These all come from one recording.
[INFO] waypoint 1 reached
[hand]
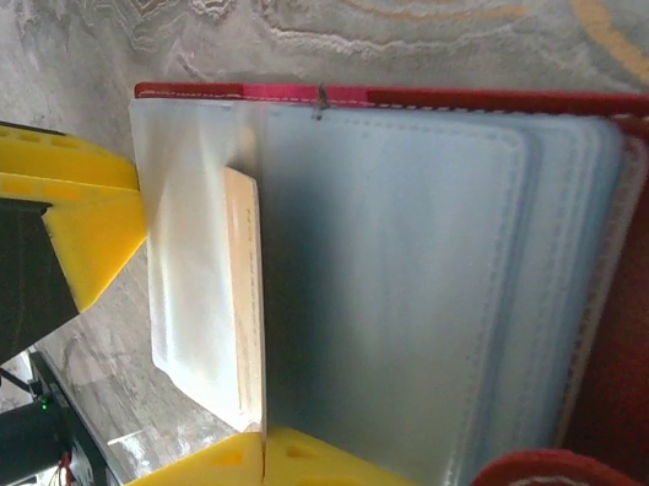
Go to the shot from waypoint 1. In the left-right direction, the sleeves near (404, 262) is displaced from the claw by 2.4 cm right.
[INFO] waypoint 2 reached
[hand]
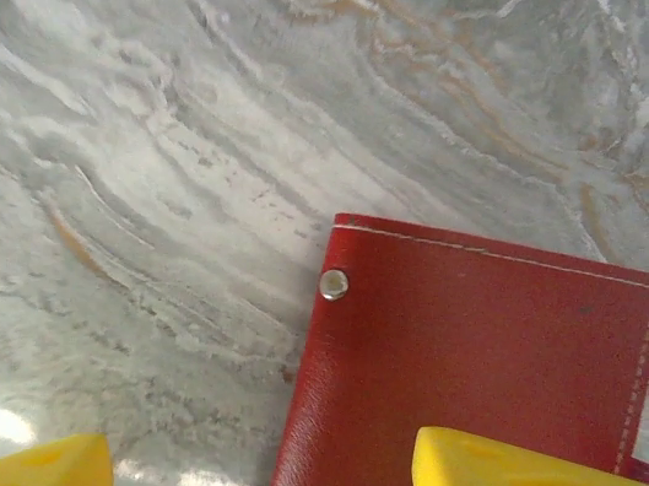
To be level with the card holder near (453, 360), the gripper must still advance 1.8 cm.
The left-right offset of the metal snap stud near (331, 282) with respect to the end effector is 1.5 cm right.
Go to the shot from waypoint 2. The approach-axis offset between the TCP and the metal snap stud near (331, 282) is 2.5 cm.
